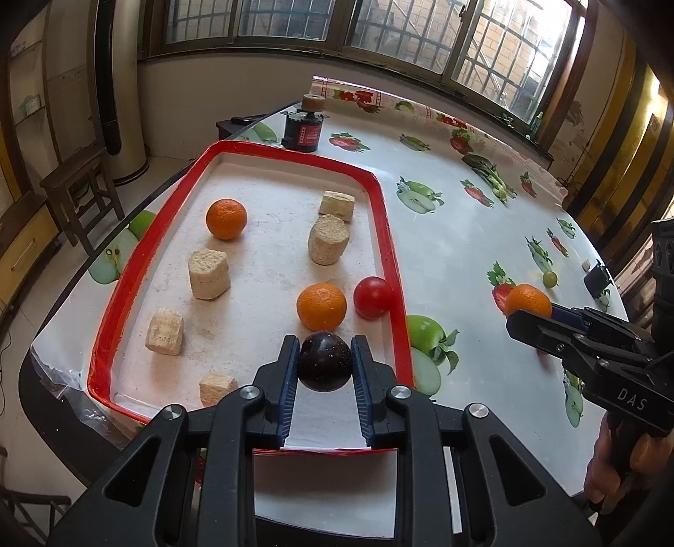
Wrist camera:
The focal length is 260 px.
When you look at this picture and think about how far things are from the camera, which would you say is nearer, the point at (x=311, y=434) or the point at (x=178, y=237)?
the point at (x=311, y=434)
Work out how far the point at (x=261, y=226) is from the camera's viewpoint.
24.0 centimetres
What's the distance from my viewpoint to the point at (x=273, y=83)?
115.3 centimetres
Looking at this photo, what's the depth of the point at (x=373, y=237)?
26.6 centimetres
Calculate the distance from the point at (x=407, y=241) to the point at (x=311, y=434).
22.2 centimetres
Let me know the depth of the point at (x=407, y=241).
28.2 centimetres
